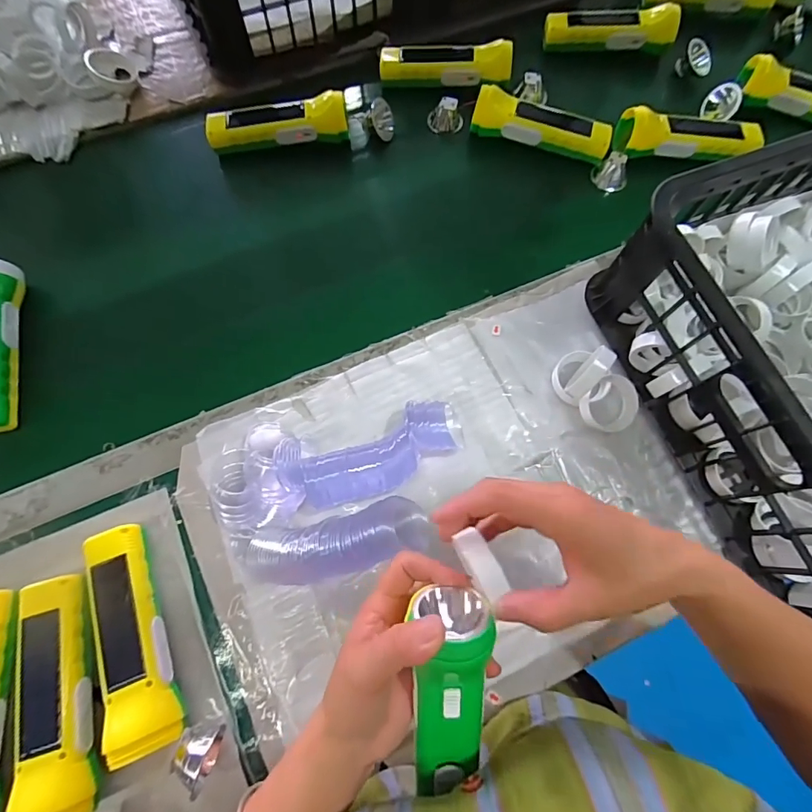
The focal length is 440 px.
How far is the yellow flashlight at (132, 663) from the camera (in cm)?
34.6
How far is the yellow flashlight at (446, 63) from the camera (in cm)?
55.6
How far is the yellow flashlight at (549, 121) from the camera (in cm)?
52.1
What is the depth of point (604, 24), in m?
0.557
